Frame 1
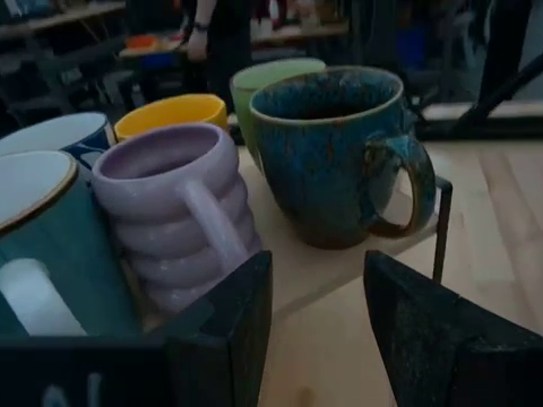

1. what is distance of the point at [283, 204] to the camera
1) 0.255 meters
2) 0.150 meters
1) 0.255 meters
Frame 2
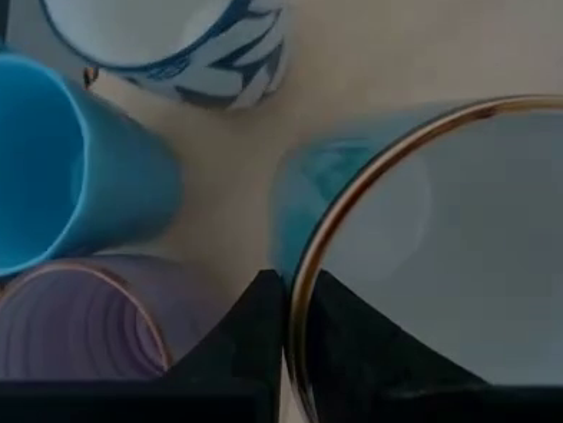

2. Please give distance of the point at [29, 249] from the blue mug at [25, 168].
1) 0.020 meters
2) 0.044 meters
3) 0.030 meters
2) 0.044 meters
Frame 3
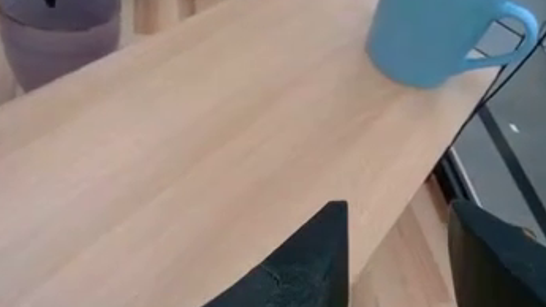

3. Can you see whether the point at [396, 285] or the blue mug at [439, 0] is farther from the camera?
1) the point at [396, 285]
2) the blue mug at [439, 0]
1) the point at [396, 285]
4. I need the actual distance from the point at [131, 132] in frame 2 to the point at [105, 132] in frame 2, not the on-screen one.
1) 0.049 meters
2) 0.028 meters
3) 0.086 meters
2) 0.028 meters
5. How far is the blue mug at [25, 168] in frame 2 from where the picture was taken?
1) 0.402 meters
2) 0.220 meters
2) 0.220 meters
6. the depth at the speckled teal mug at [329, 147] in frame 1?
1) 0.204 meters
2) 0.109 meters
1) 0.204 meters
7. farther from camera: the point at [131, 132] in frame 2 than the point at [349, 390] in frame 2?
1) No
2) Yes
2) Yes
